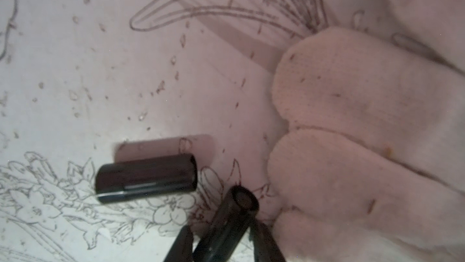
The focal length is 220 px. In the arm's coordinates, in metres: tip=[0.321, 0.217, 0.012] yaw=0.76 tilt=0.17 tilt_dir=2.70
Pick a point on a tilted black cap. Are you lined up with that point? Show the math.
Tilted black cap: at (222, 237)
Spot straight below the gripper: (220, 238)
Gap right in the picture ≈ 0.001 m
Gap up in the picture ≈ 0.008 m
Picture right, in the arm's axes = (cos(yaw), sin(yaw)) = (cos(0.76), sin(0.76)) = (0.725, 0.689)
Picture up, in the arm's axes = (-sin(yaw), cos(yaw)) = (-0.689, 0.725)
Move = gap right * picture right + gap up * picture up = 0.001 * (0.725, 0.689) + 0.008 * (-0.689, 0.725) = (-0.005, 0.006) m
New position = tip + move = (0.321, 0.217) + (-0.005, 0.006) = (0.316, 0.223) m
Length of the move = sqrt((-0.005)^2 + 0.006^2) = 0.008 m
Lined up (within 0.02 m)? 0.008 < 0.02, so yes
